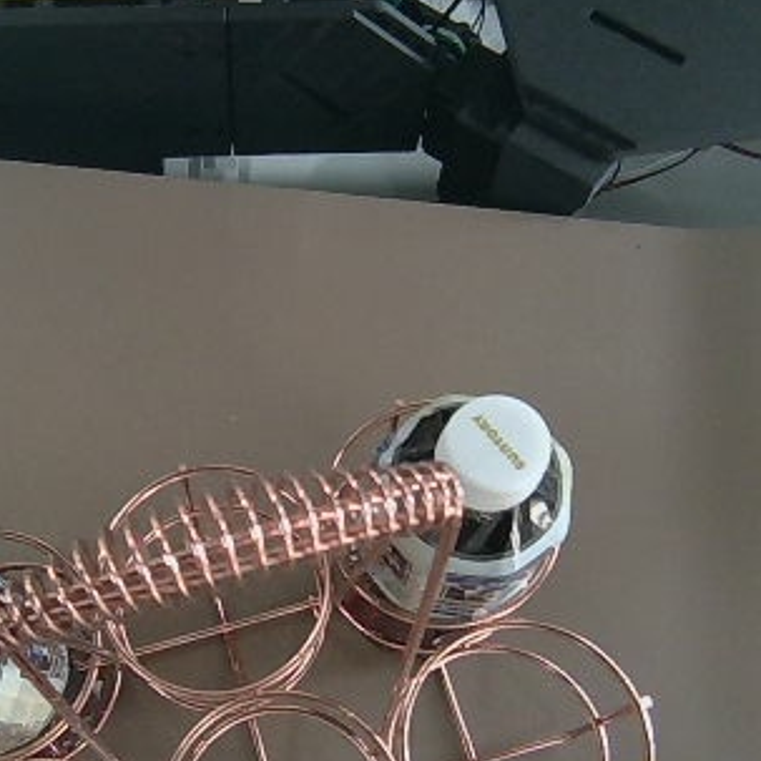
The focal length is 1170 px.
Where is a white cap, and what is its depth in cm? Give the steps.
Position in the image: (496, 440)
Edge pixels: (466, 401), (527, 497)
Apparent size = sqrt((527 - 466)^2 + (497 - 401)^2) = 114 px
Physical size: about 3.2 cm
Depth = focal length * physical size / apparent size = 1170 * 3.2 / 114 = 32.8 cm
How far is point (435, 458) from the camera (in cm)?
34.4
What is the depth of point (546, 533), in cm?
35.5
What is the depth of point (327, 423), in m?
0.555
